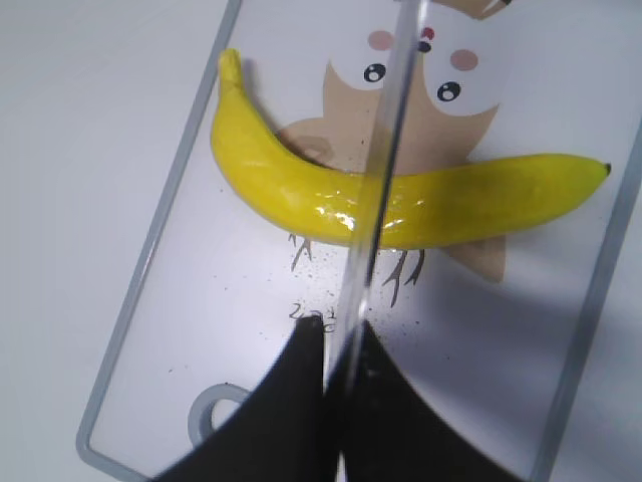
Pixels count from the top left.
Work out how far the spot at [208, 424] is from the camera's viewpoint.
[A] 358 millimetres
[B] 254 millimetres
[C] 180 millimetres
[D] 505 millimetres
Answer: B
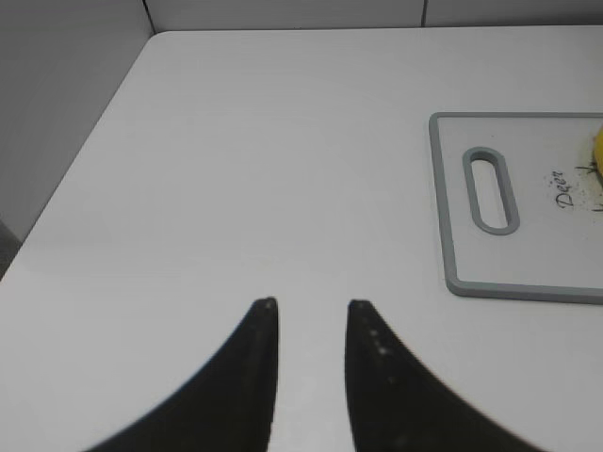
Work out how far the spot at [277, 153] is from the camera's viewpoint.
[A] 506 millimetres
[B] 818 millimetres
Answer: A
